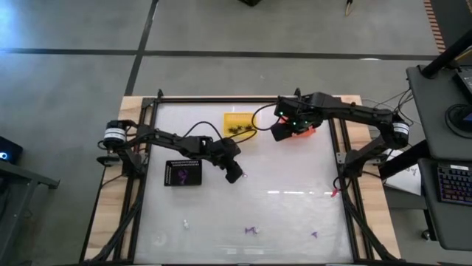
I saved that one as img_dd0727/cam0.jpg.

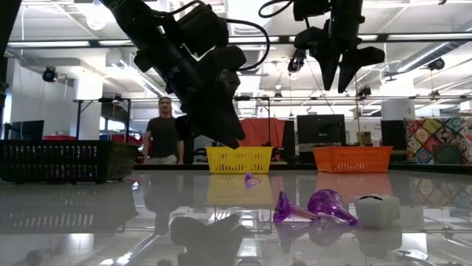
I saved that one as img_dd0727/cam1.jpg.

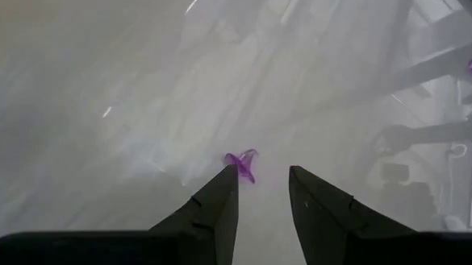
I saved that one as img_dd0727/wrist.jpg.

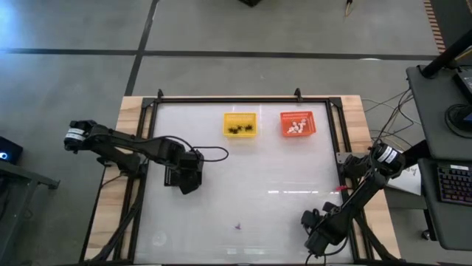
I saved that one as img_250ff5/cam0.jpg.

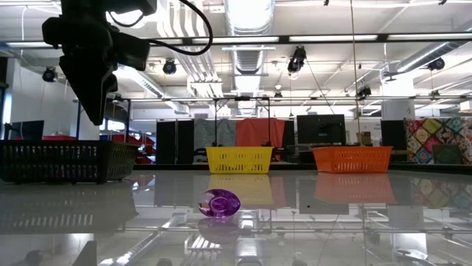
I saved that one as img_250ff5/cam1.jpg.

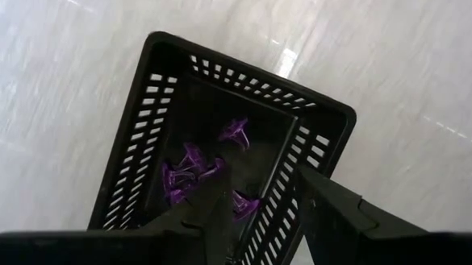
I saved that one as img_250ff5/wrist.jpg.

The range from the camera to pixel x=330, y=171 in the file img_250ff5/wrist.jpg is 0.139m.
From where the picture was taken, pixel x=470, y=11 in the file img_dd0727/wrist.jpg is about 0.364m away.
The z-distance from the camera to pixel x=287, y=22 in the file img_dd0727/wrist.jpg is 0.204m.
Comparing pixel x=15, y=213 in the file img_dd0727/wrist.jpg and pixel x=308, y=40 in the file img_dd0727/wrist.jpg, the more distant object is pixel x=308, y=40 in the file img_dd0727/wrist.jpg.
